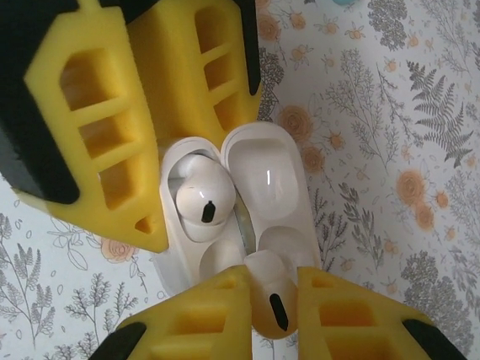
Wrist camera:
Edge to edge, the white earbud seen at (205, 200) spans 1.5 cm.
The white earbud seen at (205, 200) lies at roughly 7.9 cm from the camera.
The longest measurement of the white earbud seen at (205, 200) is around 2.3 cm.
